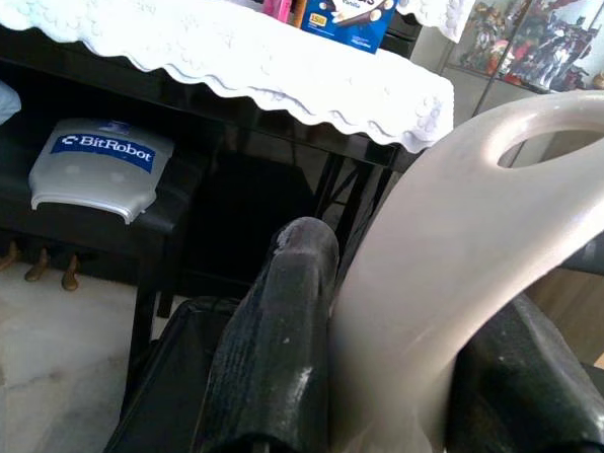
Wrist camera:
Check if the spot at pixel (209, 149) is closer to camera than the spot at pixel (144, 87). no
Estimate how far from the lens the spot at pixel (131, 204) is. approx. 57.5 cm
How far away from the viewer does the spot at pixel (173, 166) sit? approx. 70.7 cm
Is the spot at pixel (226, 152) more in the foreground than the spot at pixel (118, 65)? no
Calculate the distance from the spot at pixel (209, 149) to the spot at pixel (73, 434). approx. 58.5 cm
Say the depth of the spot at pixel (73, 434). approx. 74.3 cm
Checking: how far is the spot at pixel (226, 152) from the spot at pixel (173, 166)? approx. 15.2 cm
